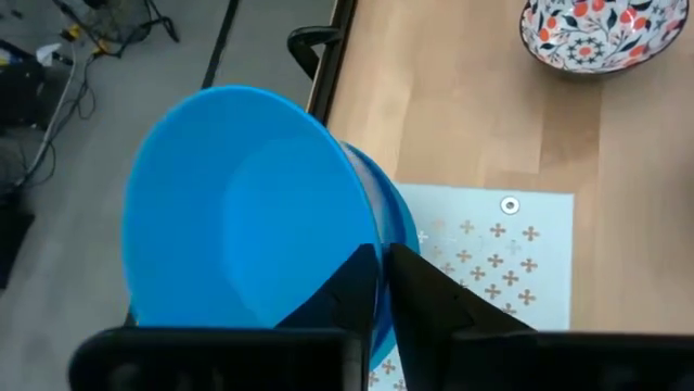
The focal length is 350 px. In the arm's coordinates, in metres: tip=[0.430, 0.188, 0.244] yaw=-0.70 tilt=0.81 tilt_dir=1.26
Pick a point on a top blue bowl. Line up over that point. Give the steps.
Top blue bowl: at (244, 206)
Spot straight below the gripper: (463, 315)
Gap right in the picture: about -0.070 m
Gap up in the picture: about 0.034 m
Picture right, in the arm's axes = (cos(yaw), sin(yaw)) = (cos(-0.70), sin(-0.70)) = (0.765, -0.644)
Picture up, in the arm's axes = (-sin(yaw), cos(yaw)) = (0.644, 0.765)
Move = gap right * picture right + gap up * picture up = -0.070 * (0.765, -0.644) + 0.034 * (0.644, 0.765) = (-0.032, 0.071) m
Goal = tip + move = (0.430, 0.188) + (-0.032, 0.071) = (0.398, 0.259) m
Length of the move = sqrt((-0.032)^2 + 0.071^2) = 0.078 m
Lined up already (within 0.02 m)? 0.078 >= 0.02, so no
